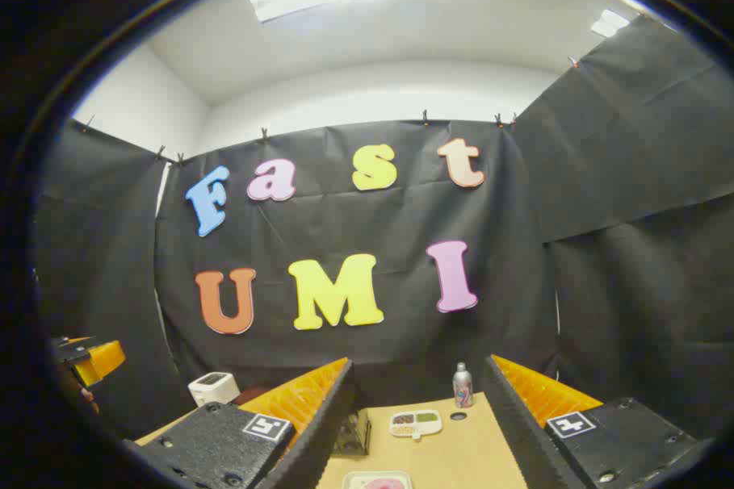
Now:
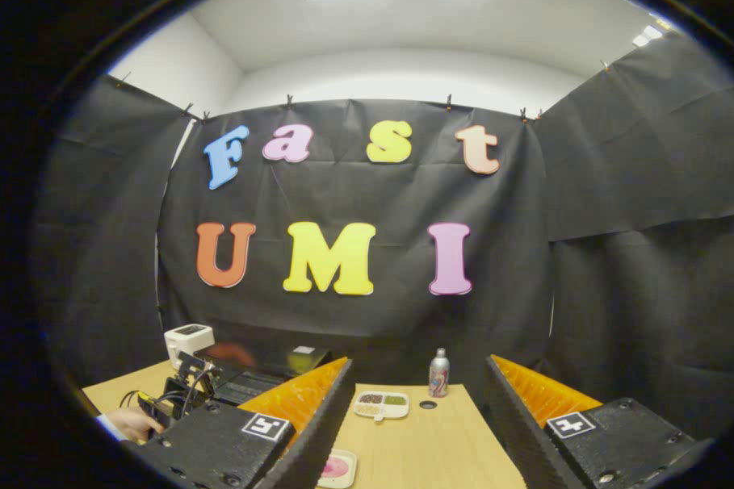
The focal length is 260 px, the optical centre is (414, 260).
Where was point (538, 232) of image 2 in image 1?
[531, 237]
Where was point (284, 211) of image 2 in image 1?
[281, 251]
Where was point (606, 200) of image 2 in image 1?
[593, 199]
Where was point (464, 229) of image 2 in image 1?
[461, 245]
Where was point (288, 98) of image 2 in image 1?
[263, 132]
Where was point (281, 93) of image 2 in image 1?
[254, 126]
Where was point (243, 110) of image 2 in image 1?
[218, 149]
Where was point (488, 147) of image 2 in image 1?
[471, 159]
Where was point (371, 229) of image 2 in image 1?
[370, 259]
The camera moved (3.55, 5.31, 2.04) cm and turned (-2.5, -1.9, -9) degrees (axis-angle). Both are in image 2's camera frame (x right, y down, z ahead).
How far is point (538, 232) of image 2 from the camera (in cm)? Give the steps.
In image 1: (531, 237)
Lens distortion: too large to triangulate
Estimated depth ≈ 91.1 cm
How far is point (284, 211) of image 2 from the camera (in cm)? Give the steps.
In image 1: (281, 251)
Lens distortion: too large to triangulate
Estimated depth ≈ 87.9 cm
